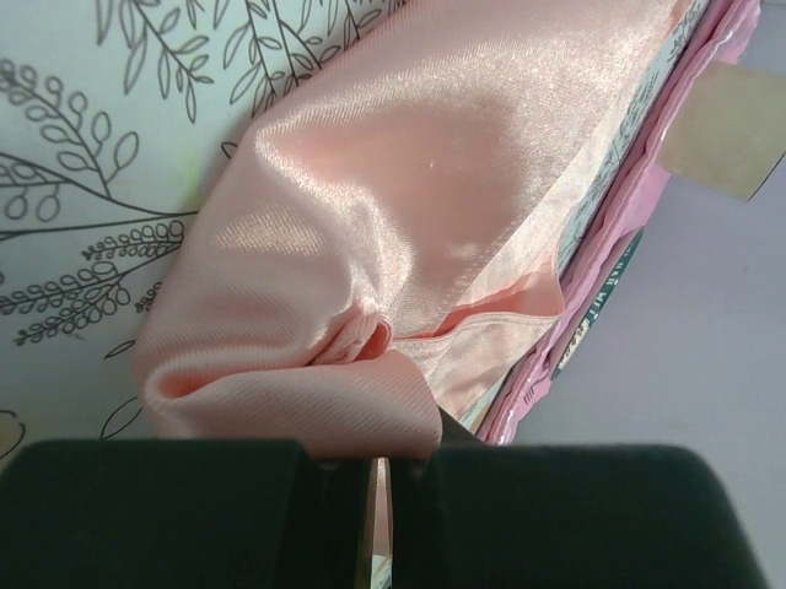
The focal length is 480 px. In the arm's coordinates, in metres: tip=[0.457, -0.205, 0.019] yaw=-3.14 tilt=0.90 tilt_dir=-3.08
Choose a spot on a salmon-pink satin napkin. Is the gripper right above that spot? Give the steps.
Salmon-pink satin napkin: at (361, 279)
Going straight down, the gripper lands at: (370, 351)
Gap right in the image ≈ -0.016 m
Gap up in the image ≈ 0.052 m
Image right, in the arm's axes = (cos(yaw), sin(yaw)) = (cos(-3.14), sin(-3.14)) = (-1.000, -0.002)
Image up, in the arm's axes = (-sin(yaw), cos(yaw)) = (0.002, -1.000)
Move = gap right × image right + gap up × image up = -0.016 × (-1.000, -0.002) + 0.052 × (0.002, -1.000) = (0.016, -0.052) m
Goal = tip + move = (0.457, -0.205) + (0.016, -0.052) = (0.473, -0.257) m
Distance to move = √(0.016² + (-0.052)²) = 0.054 m
Lined up (within 0.02 m)? 0.054 ≥ 0.02, so no
